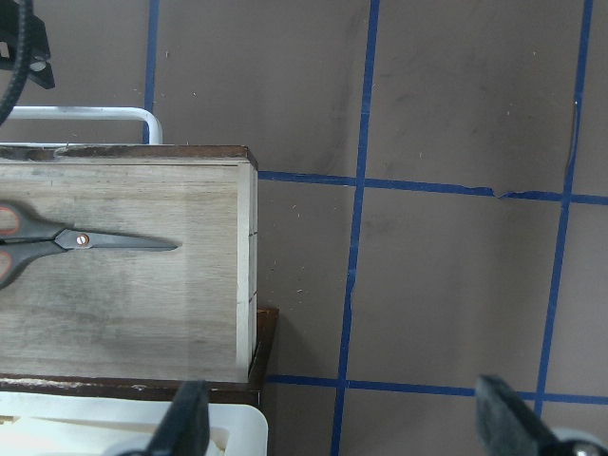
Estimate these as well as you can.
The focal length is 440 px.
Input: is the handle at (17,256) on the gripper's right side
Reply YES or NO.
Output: NO
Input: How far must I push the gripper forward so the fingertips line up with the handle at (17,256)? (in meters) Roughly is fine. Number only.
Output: 0.17
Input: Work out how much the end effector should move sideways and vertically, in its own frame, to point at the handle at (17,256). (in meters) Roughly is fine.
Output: left 0.23, up 0.02
